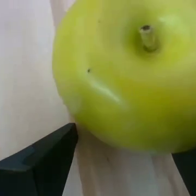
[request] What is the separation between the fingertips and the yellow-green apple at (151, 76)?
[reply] About 58 mm.
